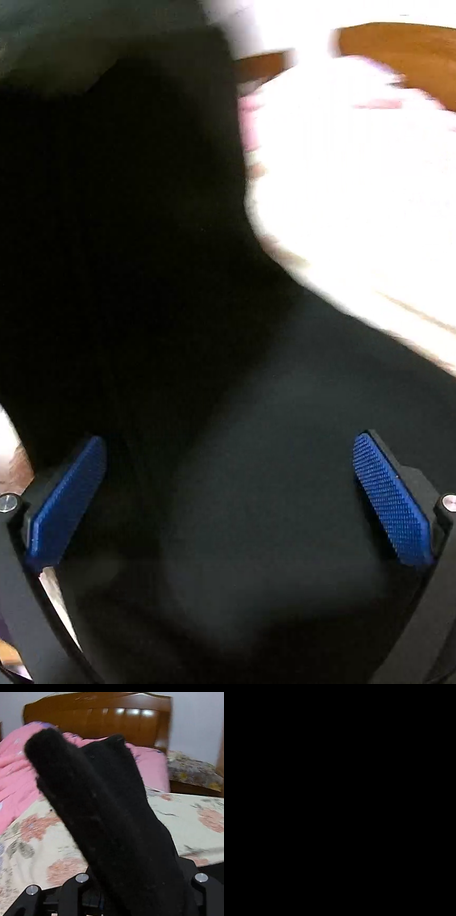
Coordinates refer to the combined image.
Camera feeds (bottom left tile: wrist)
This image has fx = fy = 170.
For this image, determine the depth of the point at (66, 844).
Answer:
roughly 36.1 cm
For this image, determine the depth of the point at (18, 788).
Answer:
roughly 69.0 cm
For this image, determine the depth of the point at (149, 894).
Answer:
roughly 6.0 cm
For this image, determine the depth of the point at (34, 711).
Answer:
roughly 171.3 cm
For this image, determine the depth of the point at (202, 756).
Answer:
roughly 165.7 cm
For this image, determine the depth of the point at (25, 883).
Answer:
roughly 26.9 cm
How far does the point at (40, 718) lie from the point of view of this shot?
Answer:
roughly 170.8 cm
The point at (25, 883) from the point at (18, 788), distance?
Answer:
roughly 53.7 cm
